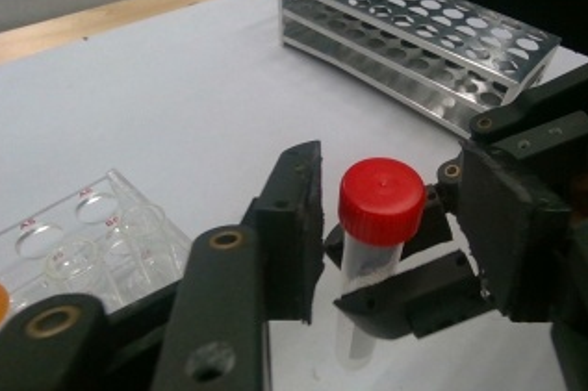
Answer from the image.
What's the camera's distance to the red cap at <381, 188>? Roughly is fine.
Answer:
Its depth is about 10 centimetres.
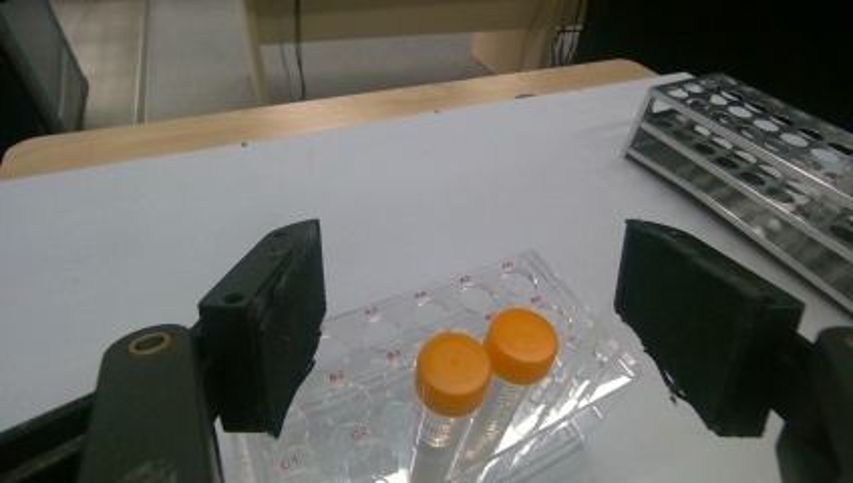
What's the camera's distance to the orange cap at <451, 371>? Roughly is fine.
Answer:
Its depth is about 12 centimetres.
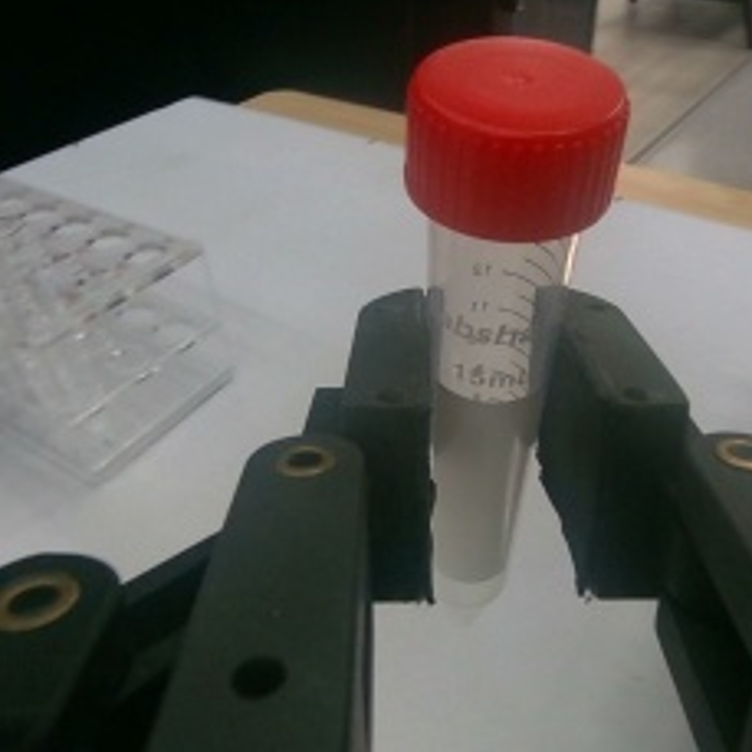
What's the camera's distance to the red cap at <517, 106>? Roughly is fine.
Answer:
Its depth is about 6 centimetres.
